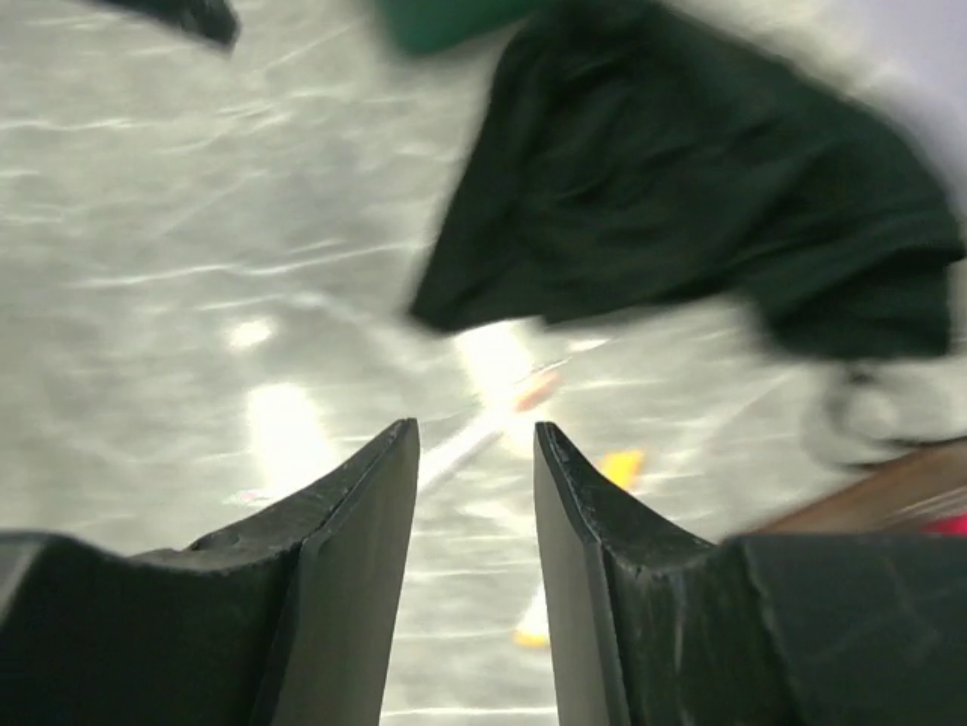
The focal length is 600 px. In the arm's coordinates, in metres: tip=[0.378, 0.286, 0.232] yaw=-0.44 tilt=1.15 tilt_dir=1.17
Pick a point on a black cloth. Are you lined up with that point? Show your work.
Black cloth: at (656, 162)
Where the gripper would land, going straight down: (517, 490)
Error right in the picture: about 0.089 m
Error up in the picture: about 0.194 m
Picture right, in the arm's axes = (cos(yaw), sin(yaw)) = (cos(-0.44), sin(-0.44)) = (0.905, -0.426)
Picture up, in the arm's axes = (-sin(yaw), cos(yaw)) = (0.426, 0.905)
Move = error right * picture right + error up * picture up = 0.089 * (0.905, -0.426) + 0.194 * (0.426, 0.905) = (0.163, 0.138) m
New position = tip + move = (0.378, 0.286) + (0.163, 0.138) = (0.541, 0.424) m
Length of the move = sqrt(0.163^2 + 0.138^2) = 0.214 m
Lined up (within 0.02 m)? 0.214 >= 0.02, so no
